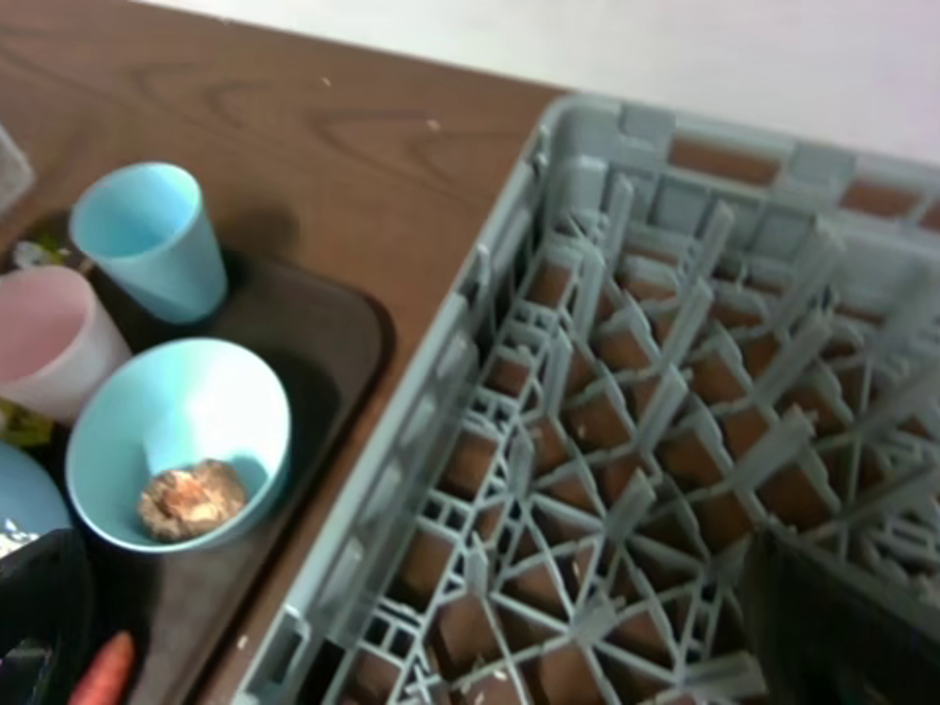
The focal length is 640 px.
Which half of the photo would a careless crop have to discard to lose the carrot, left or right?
left

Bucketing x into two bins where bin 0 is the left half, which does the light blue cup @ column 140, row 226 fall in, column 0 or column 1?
column 0

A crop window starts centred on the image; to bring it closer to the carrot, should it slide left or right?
left

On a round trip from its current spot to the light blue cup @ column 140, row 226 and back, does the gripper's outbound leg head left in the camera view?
yes

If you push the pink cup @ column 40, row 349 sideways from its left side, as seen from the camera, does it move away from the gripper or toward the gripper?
toward the gripper

